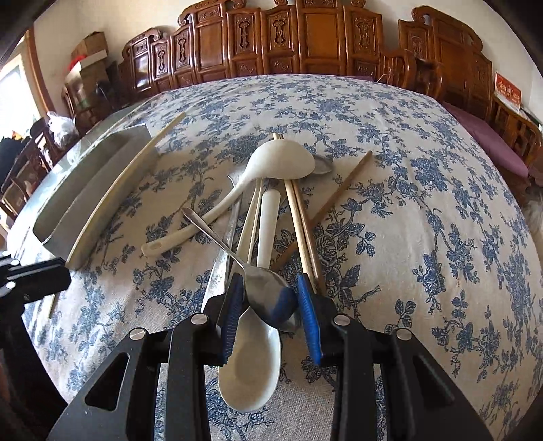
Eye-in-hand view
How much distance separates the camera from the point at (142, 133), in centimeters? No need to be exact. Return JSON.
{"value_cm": 21}
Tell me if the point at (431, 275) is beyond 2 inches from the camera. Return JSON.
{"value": true}
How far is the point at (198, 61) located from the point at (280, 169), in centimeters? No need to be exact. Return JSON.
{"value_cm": 148}
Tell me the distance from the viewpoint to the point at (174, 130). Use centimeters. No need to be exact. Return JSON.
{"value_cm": 32}
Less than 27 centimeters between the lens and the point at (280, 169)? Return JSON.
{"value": true}
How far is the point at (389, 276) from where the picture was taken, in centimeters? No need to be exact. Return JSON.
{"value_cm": 12}
